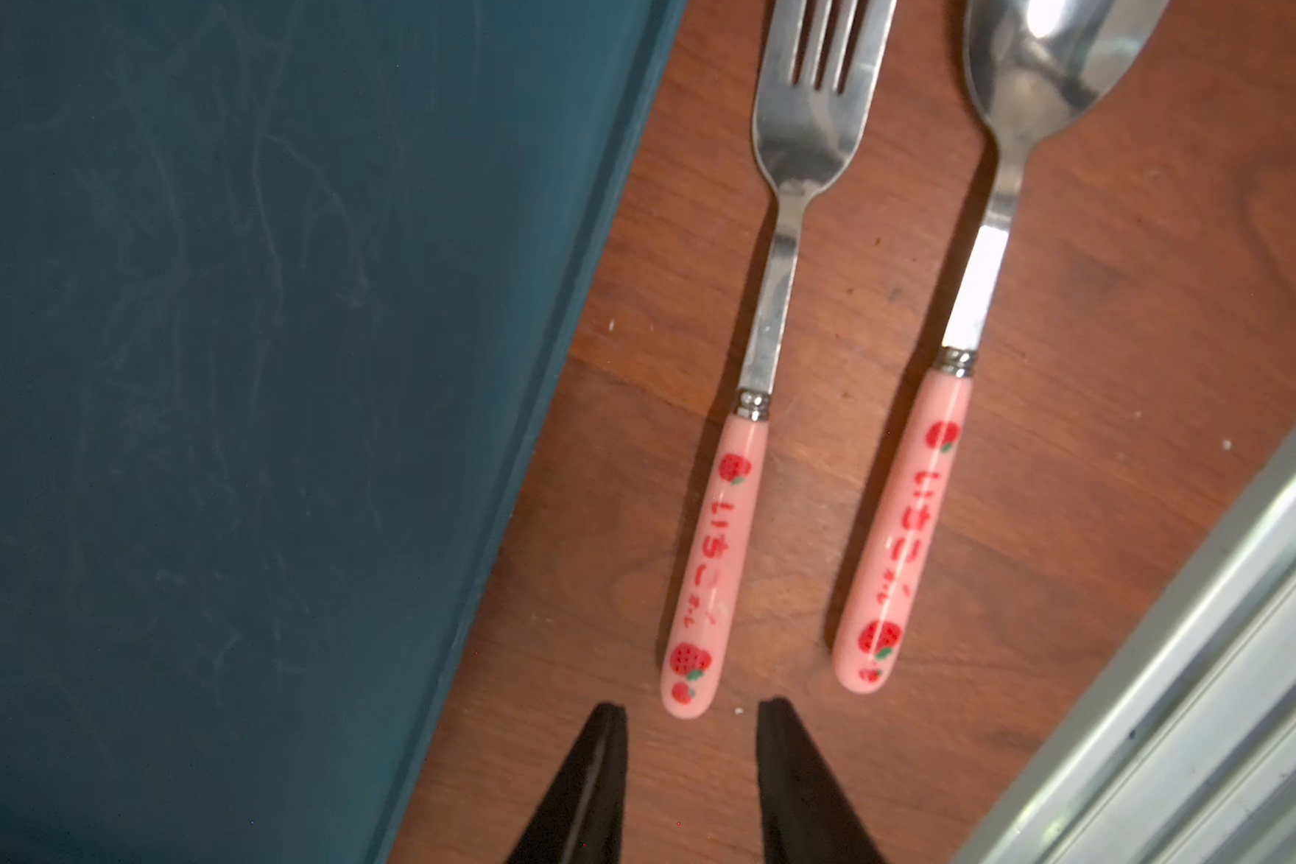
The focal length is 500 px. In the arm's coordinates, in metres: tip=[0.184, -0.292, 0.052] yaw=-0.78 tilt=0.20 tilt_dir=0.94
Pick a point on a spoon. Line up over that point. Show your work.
Spoon: at (1057, 37)
Spot straight below the gripper: (701, 611)
Gap right in the picture ≈ 0.069 m
Gap up in the picture ≈ 0.116 m
Picture right, in the arm's axes = (cos(yaw), sin(yaw)) = (cos(-0.78), sin(-0.78)) = (0.711, -0.703)
Picture up, in the arm's axes = (-sin(yaw), cos(yaw)) = (0.703, 0.711)
Move = gap right × picture right + gap up × picture up = 0.069 × (0.711, -0.703) + 0.116 × (0.703, 0.711) = (0.131, 0.034) m
Target = tip + move = (0.184, -0.292) + (0.131, 0.034) = (0.315, -0.258) m
Length of the move = √(0.131² + 0.034²) = 0.135 m
Lined up already (within 0.02 m)? 0.135 ≥ 0.02, so no
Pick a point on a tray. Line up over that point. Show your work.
Tray: at (311, 177)
Spot straight below the gripper: (701, 611)
Gap right in the picture ≈ -0.084 m
Gap up in the picture ≈ 0.095 m
Picture right, in the arm's axes = (cos(yaw), sin(yaw)) = (cos(-0.78), sin(-0.78)) = (0.711, -0.703)
Picture up, in the arm's axes = (-sin(yaw), cos(yaw)) = (0.703, 0.711)
Move = gap right × picture right + gap up × picture up = -0.084 × (0.711, -0.703) + 0.095 × (0.703, 0.711) = (0.007, 0.127) m
Target = tip + move = (0.184, -0.292) + (0.007, 0.127) = (0.191, -0.165) m
Length of the move = √(0.007² + 0.127²) = 0.127 m
Lined up already (within 0.02 m)? 0.127 ≥ 0.02, so no
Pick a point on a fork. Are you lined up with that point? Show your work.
Fork: at (817, 85)
Spot straight below the gripper: (701, 611)
Gap right in the picture ≈ 0.023 m
Gap up in the picture ≈ 0.110 m
Picture right, in the arm's axes = (cos(yaw), sin(yaw)) = (cos(-0.78), sin(-0.78)) = (0.711, -0.703)
Picture up, in the arm's axes = (-sin(yaw), cos(yaw)) = (0.703, 0.711)
Move = gap right × picture right + gap up × picture up = 0.023 × (0.711, -0.703) + 0.110 × (0.703, 0.711) = (0.094, 0.062) m
Target = tip + move = (0.184, -0.292) + (0.094, 0.062) = (0.278, -0.230) m
Length of the move = √(0.094² + 0.062²) = 0.113 m
Lined up (within 0.02 m)? 0.113 ≥ 0.02, so no
